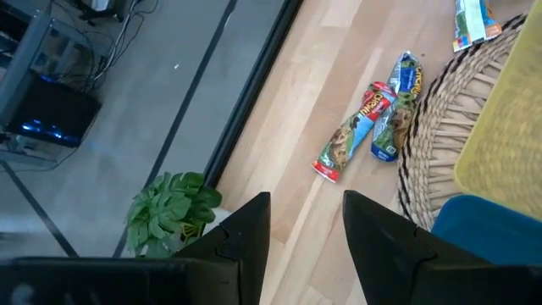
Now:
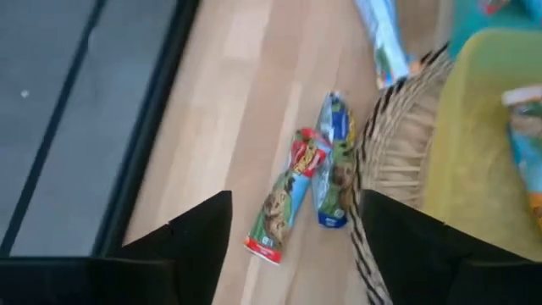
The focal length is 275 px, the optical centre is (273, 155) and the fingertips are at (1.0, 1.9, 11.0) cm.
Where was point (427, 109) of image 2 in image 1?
[499, 71]
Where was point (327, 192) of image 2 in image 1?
[383, 131]
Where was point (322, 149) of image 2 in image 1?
[387, 98]
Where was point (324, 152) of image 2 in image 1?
[389, 100]
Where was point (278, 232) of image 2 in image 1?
[338, 158]
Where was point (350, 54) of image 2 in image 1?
[433, 21]
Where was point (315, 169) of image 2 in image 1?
[378, 113]
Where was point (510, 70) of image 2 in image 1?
out of view
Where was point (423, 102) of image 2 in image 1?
[499, 64]
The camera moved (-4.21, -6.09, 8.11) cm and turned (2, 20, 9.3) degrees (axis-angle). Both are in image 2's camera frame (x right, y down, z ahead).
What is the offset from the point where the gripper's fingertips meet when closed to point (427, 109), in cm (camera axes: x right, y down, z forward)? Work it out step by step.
Same point in image 1: (499, 71)
Lens distortion: small
Corrected for the turn = (499, 71) rotated by (-2, -20, -9.3) degrees = (357, 73)
Shift in x = 357 - 427 = -70 px
Pixels from centre = 357 - 273 = 84 px
Depth = (focal length * move right - pixels from centre * move ahead) / shift = (275 * (-4.21) - 84 * 8.11) / (-70) = (-1157.75 - 681.24) / (-70) = -1838.99 / (-70) = 26.3 cm
Right of the camera ≈ 14.9 cm
Down from the camera ≈ -4.4 cm
Offset = (right, down, depth) - fingertips = (14.9, -4.4, 26.3) - (1.0, 1.9, 11.0) = (13.9, -6.3, 15.3) cm
Would closing now pinch that exact spot? no
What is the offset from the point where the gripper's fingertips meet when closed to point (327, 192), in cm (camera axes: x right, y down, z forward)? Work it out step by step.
Same point in image 1: (383, 131)
Lens distortion: small
Corrected for the turn = (383, 131) rotated by (-2, -20, -9.3) degrees = (278, 133)
Shift in y = 133 - 192 = -59 px
Pixels from centre = 133 - 155 = -22 px
Depth = (focal length * move down - pixels from centre * move ahead) / shift = (275 * (-6.09) - (-22) * 8.11) / (-59) = (-1674.75 - (-178.42)) / (-59) = -1496.33 / (-59) = 25.4 cm
Right of the camera = (x - centre x) * depth / focal length = (327 - 273) * 25.4 / 275 = 5.0 cm
Down from the camera = (y - centre y) * depth / focal length = (192 - 155) * 25.4 / 275 = 3.4 cm
Offset = (right, down, depth) - fingertips = (5.0, 3.4, 25.4) - (1.0, 1.9, 11.0) = (4.0, 1.5, 14.4) cm
Would closing now pinch that exact spot? no
